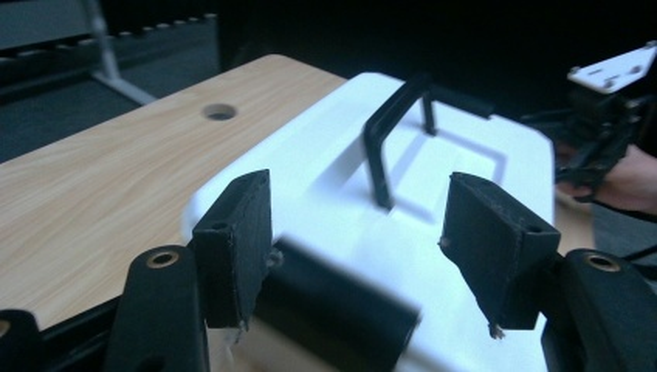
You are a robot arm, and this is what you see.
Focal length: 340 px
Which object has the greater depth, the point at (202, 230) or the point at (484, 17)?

Probably the point at (484, 17).

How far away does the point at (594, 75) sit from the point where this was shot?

Somewhere near 0.334 m.

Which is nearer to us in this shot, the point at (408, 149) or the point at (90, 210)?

The point at (408, 149) is closest.

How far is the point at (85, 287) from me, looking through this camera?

About 0.272 m.

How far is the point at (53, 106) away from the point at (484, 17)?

roughly 1.781 m

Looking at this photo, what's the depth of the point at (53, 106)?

I'd say 1.511 m.

